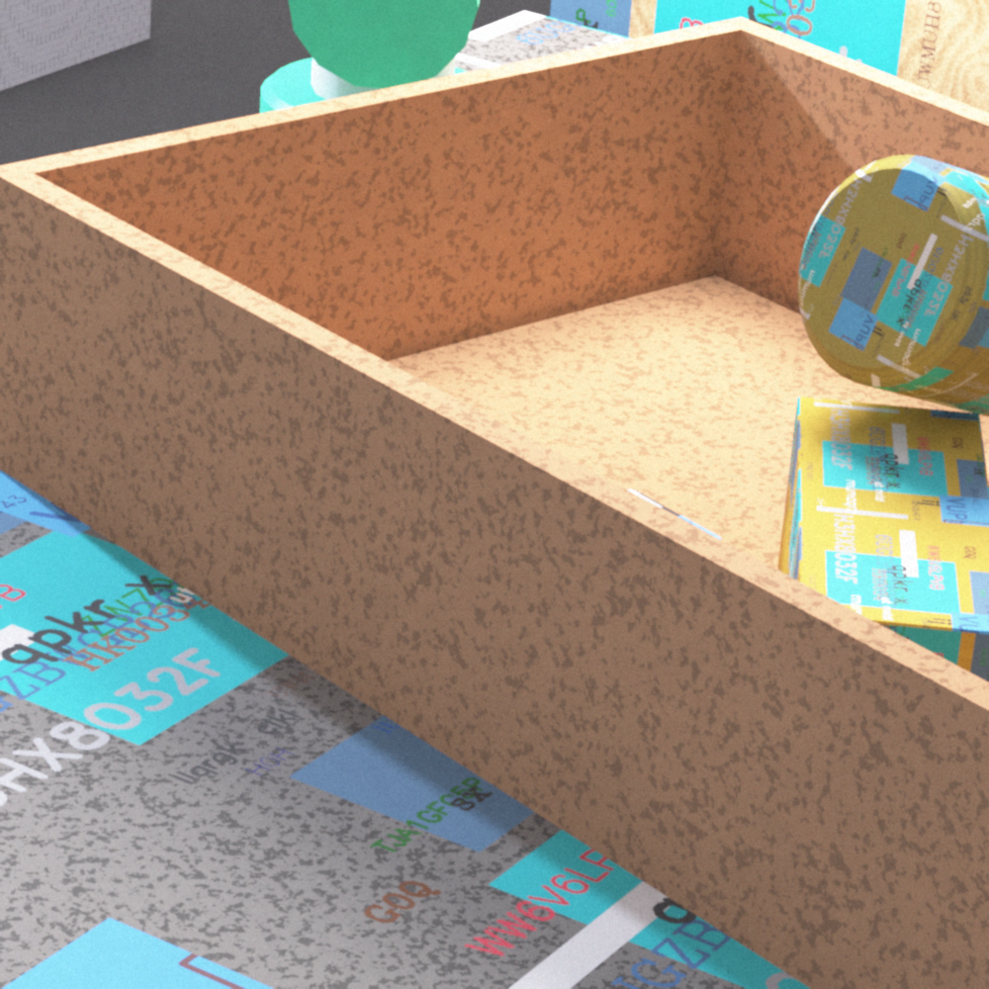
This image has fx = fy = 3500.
How far off is the surface at (766, 185) from whoever took this picture? Answer in a sentence. Its depth is about 155.8 centimetres.
Depth of the surface at (569, 871) from the viewer? Answer in a sentence. The camera is 111.7 centimetres from the surface at (569, 871).
distance camera the surface at (159, 959)
Tell me briefly. Close to 105.4 centimetres.
Depth estimate for the surface at (448, 705), please. Answer in a sentence. It's 117.3 centimetres away.
What distance separates the surface at (46, 766) from the camera? Tell me briefly. 115.4 centimetres.
